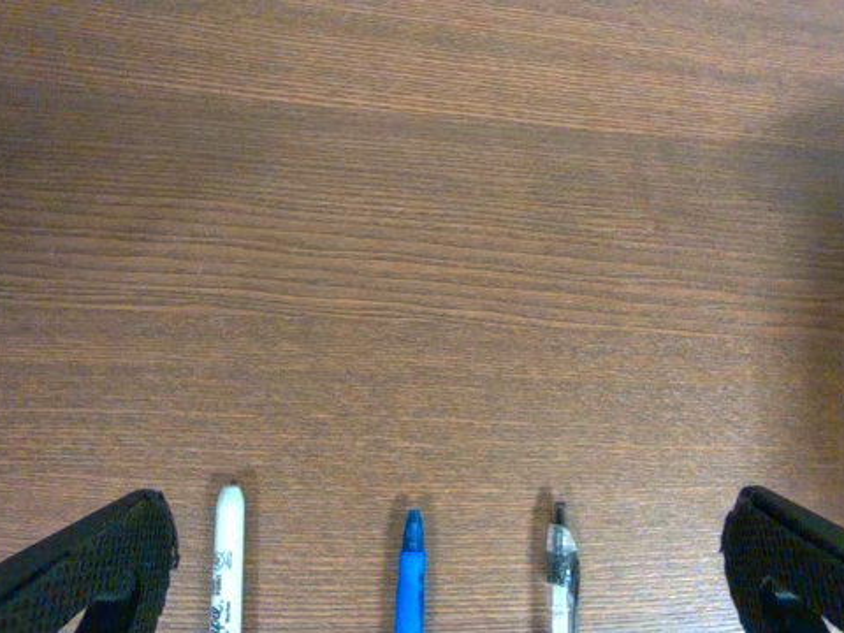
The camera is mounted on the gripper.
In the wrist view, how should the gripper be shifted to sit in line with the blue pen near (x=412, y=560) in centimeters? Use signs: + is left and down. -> 1.9, 11.7
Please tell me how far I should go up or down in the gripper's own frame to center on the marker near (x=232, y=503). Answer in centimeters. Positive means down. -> 9.8
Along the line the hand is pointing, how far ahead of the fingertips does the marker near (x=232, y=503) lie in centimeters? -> 10.4
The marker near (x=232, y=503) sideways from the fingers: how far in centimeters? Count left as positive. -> 9.2
